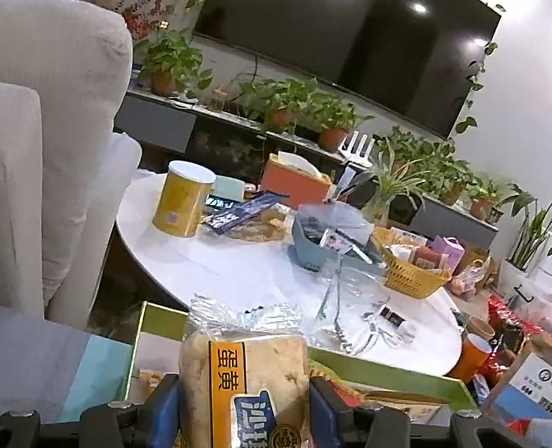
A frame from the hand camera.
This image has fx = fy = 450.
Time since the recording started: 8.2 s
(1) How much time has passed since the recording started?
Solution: 8.2 seconds have passed since the recording started.
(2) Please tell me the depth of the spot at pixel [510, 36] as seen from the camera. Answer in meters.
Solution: 2.39
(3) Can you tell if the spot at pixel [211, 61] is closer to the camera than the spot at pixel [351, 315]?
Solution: no
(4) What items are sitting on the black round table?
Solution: The round table is actually white, and it holds a yellow canister, baskets and various other small items.
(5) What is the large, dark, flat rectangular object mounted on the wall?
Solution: It is a television screen.
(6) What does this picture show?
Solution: A gripper holds a clear packet of food over a box of snacks, with a cluttered round white table, a pale sofa, potted plants and a wall-mounted screen behind it.
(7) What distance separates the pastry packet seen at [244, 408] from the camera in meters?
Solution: 0.12
